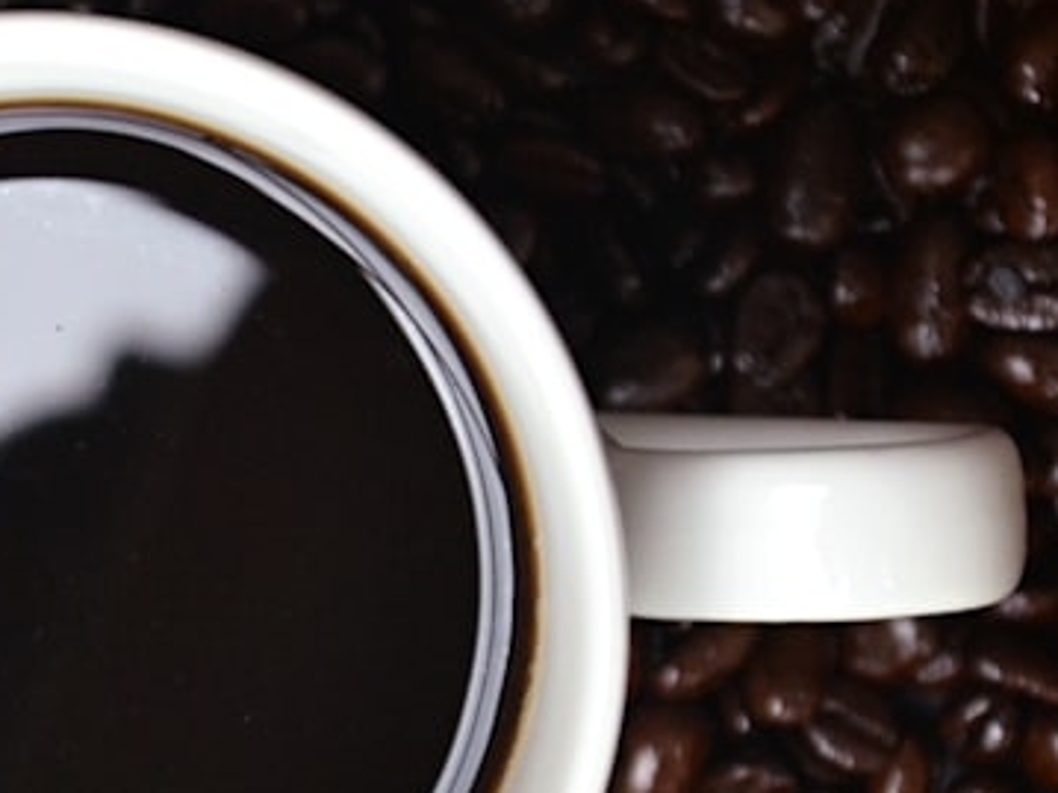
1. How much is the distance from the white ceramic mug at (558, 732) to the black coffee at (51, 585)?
4.2cm
